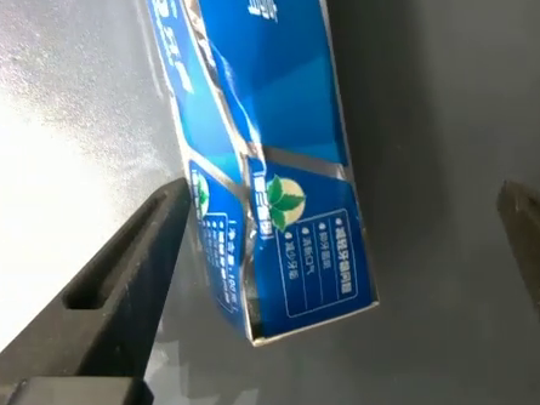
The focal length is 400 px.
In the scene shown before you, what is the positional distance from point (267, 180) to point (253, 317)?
33mm

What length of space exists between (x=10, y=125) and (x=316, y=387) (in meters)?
0.133

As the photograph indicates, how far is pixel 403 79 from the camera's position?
156mm

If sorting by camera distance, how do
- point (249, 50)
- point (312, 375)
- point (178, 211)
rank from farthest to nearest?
point (312, 375) → point (178, 211) → point (249, 50)

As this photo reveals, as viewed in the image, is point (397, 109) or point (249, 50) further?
point (397, 109)

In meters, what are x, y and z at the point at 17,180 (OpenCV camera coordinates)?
(-0.074, -0.007, 0.127)

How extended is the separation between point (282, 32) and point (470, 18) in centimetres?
11.1

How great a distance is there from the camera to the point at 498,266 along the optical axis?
0.166m

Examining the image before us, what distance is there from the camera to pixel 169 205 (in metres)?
0.113

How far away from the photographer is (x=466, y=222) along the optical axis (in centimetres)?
16.1

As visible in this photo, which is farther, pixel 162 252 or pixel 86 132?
pixel 86 132

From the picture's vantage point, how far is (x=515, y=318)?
0.171 metres

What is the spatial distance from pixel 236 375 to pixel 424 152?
11.1 cm

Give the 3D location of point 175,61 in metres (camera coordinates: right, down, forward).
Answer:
(-0.023, -0.035, 0.103)

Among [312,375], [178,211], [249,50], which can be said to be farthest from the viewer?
[312,375]

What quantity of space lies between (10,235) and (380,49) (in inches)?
5.56

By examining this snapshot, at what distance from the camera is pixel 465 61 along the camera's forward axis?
0.533ft

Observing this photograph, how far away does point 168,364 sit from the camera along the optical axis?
0.462 feet

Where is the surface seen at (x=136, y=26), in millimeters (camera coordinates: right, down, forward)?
(-42, -57, 134)

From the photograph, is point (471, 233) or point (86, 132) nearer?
point (86, 132)

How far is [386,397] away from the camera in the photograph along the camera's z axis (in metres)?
0.155

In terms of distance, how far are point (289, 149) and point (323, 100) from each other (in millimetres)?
15

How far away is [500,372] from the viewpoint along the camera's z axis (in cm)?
17.0
